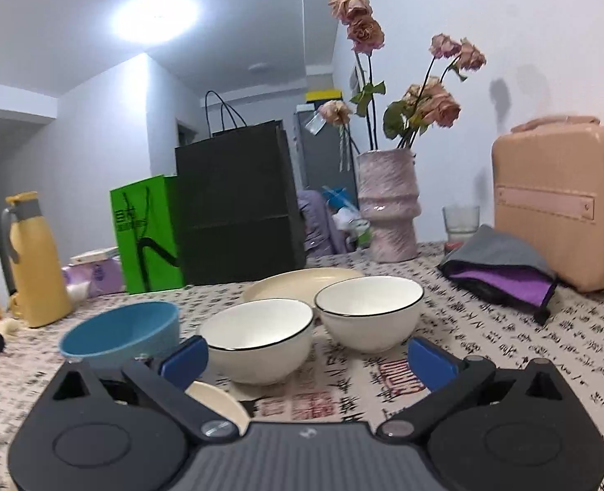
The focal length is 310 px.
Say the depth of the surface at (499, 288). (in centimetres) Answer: 34.9 cm
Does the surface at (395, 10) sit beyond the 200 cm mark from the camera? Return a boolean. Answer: false
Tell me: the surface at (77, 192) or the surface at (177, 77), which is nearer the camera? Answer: the surface at (77, 192)
